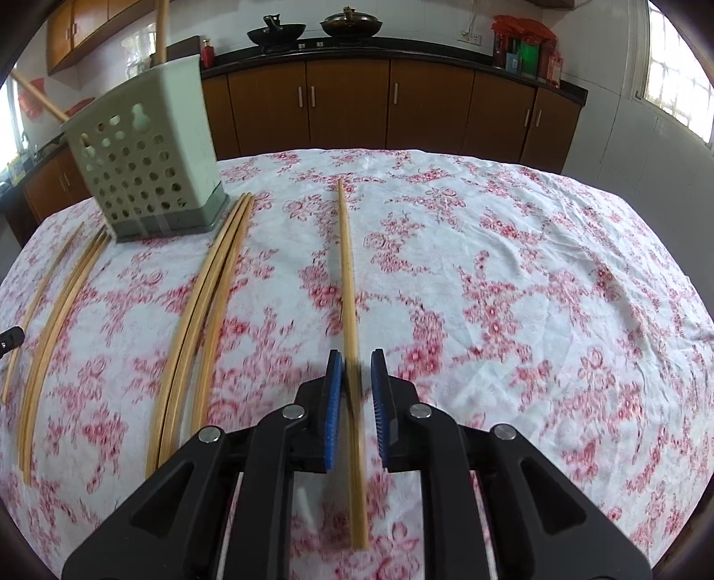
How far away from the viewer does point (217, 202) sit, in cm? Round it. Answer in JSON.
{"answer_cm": 21}
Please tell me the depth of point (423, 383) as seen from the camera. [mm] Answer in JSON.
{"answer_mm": 123}
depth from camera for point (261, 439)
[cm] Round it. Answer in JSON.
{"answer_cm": 6}
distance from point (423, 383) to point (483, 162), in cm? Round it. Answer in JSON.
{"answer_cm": 31}
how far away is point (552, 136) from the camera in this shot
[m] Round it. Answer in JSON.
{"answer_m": 1.10}
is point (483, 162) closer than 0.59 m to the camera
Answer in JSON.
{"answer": true}
